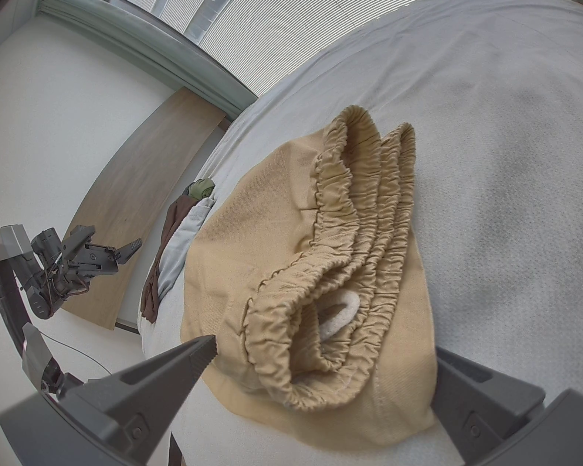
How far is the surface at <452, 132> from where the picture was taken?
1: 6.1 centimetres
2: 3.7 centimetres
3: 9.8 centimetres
3
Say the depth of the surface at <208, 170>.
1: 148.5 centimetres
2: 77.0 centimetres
2
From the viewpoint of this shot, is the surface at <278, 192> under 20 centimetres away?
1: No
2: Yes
2
